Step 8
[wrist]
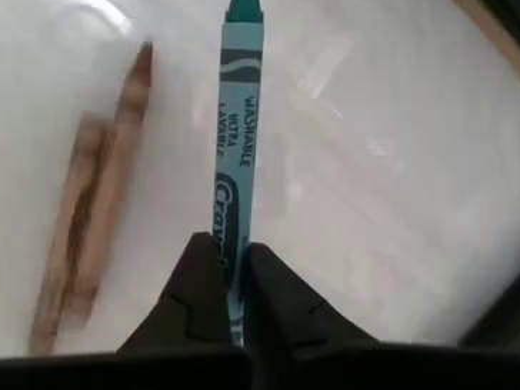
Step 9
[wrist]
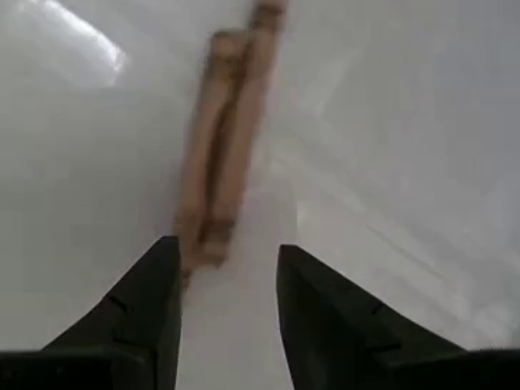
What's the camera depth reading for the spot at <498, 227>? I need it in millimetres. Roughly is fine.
162
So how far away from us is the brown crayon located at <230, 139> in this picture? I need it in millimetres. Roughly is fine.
128
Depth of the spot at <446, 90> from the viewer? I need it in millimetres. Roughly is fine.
152
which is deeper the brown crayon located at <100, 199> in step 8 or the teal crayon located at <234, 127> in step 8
brown crayon
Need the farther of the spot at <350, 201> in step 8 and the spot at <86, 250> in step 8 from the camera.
spot at <350, 201> in step 8
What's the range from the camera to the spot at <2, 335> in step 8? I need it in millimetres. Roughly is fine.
142
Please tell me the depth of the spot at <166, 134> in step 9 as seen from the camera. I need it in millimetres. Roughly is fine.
135
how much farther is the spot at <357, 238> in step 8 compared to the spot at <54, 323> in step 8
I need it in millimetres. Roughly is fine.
24
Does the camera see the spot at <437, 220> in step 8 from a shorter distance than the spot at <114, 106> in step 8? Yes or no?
No
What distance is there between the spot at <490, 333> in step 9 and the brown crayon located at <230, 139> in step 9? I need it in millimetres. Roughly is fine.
112
